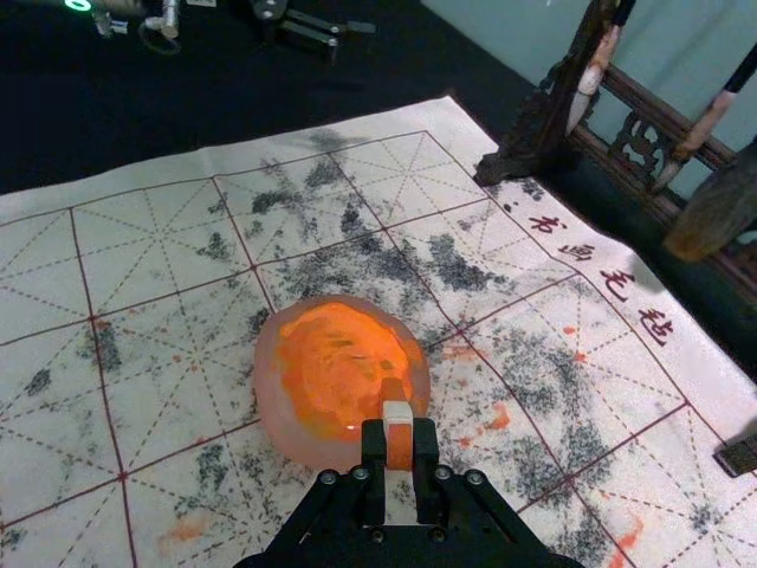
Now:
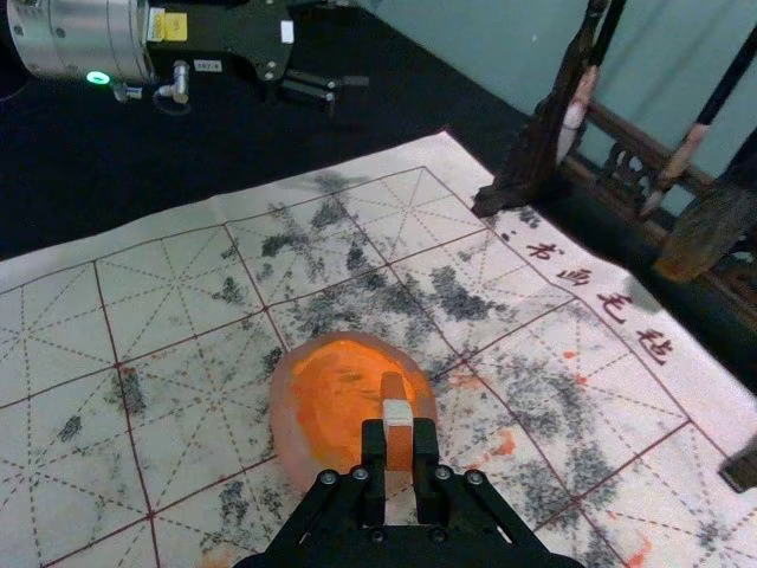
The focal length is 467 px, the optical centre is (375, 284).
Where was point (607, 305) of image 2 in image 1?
[609, 282]
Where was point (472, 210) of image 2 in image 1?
[474, 178]
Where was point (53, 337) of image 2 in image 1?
[23, 286]
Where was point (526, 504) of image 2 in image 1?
[519, 480]
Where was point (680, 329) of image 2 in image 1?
[682, 310]
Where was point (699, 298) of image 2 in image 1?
[702, 281]
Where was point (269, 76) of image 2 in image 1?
[267, 14]
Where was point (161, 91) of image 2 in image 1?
[148, 23]
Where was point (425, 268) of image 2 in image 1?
[423, 234]
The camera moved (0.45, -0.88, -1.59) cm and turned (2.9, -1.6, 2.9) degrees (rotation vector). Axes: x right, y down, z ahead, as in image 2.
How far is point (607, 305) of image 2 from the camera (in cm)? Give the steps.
Same point in image 1: (609, 282)
Lens distortion: small
Corrected for the turn = (609, 282) rotated by (-2.9, 1.6, -2.9) degrees = (626, 293)
Parallax in x = 626 - 607 = 19 px
Pixels from centre = 626 - 375 = 251 px
Depth = (focal length * move right - pixels from centre * move ahead) / parallax = (467 * 0.45 - 251 * (-1.59)) / 19 = (210.15 - (-399.09)) / 19 = 609.24 / 19 = 32.1 cm
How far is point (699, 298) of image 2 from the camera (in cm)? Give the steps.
Same point in image 1: (702, 281)
Lens distortion: small
Corrected for the turn = (702, 281) rotated by (-2.9, 1.6, -2.9) degrees = (722, 288)
Parallax in x = 722 - 699 = 23 px
Pixels from centre = 722 - 375 = 347 px
Depth = (focal length * move right - pixels from centre * move ahead) / parallax = (467 * 0.45 - 347 * (-1.59)) / 23 = (210.15 - (-551.73)) / 23 = 761.88 / 23 = 33.1 cm
